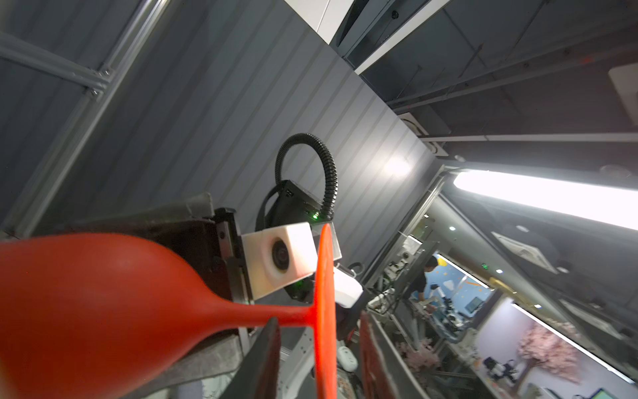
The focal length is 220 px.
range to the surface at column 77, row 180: 0.641 meters.
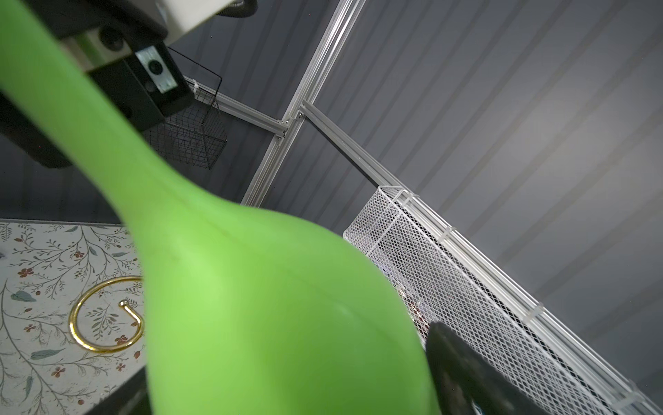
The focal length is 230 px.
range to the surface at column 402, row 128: 0.497 meters.
